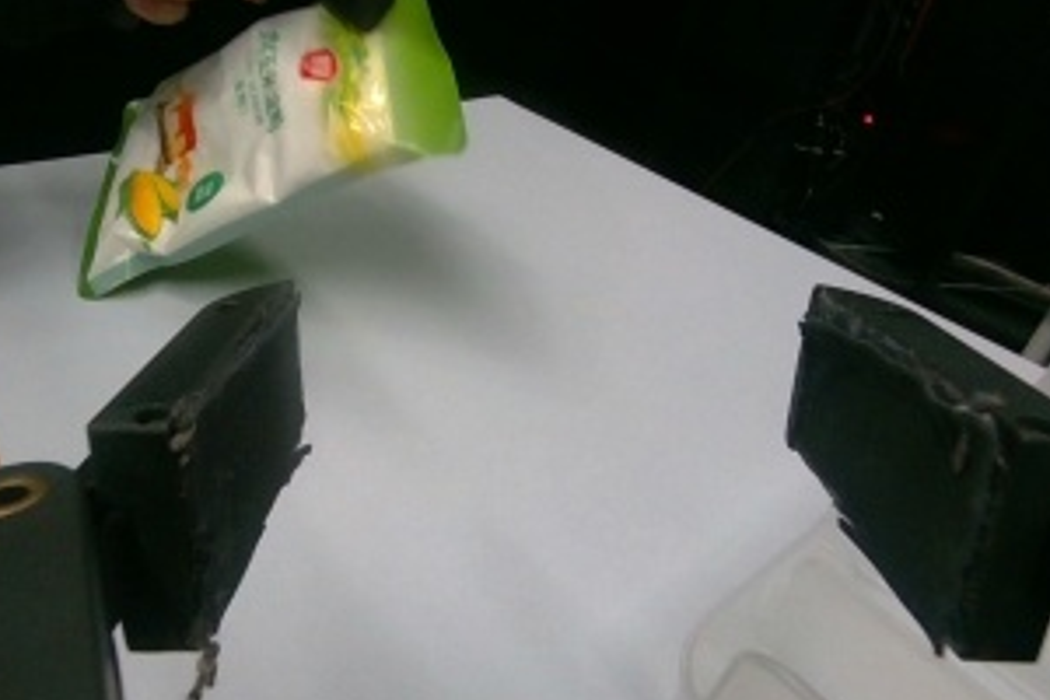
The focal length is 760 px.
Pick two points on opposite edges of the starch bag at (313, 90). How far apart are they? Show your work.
True size ≈ 20.7 cm
Edges: (105, 175), (439, 39)
Apparent size = √((439 - 105)² + (175 - 39)²) = 361 px
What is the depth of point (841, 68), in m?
1.919
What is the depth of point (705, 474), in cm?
34.1
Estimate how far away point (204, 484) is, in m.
0.070
